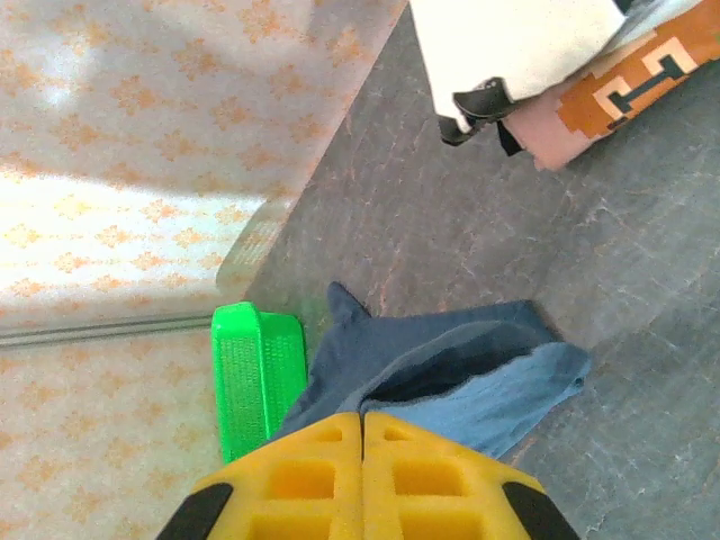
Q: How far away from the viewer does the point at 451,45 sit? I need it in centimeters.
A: 34.1
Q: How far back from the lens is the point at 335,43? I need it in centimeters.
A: 59.9
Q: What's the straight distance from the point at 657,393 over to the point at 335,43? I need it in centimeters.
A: 55.1
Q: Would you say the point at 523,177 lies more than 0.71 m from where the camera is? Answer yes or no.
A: No.
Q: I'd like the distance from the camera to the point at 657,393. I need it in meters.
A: 0.342
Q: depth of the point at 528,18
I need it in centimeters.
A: 28.7
